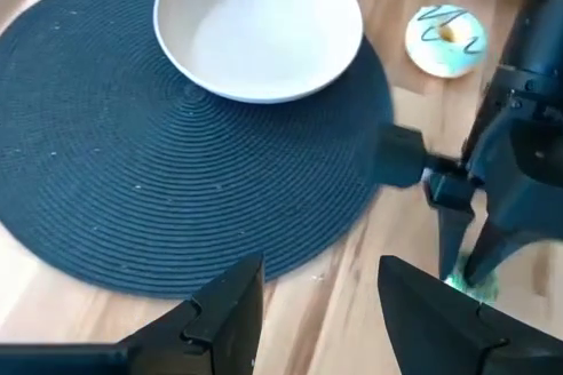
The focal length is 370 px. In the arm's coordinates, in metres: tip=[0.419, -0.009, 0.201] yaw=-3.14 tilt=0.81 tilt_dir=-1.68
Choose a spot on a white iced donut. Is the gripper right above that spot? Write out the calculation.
White iced donut: pixel (446, 39)
Going straight down, the gripper lands at: (281, 346)
Error right in the image ~ 0.164 m
Error up in the image ~ 0.298 m
Image right, in the arm's axes = (cos(yaw), sin(yaw)) = (cos(-3.14), sin(-3.14)) = (-1.000, -0.002)
Image up, in the arm's axes = (-sin(yaw), cos(yaw)) = (0.002, -1.000)
Move = error right * image right + error up * image up = 0.164 * (-1.000, -0.002) + 0.298 * (0.002, -1.000) = (-0.163, -0.298) m
New position = tip + move = (0.419, -0.009) + (-0.163, -0.298) = (0.256, -0.307) m
Length of the move = sqrt((-0.163)**2 + (-0.298)**2) = 0.340 m
Lined up (within 0.02 m)? 0.340 >= 0.02, so no
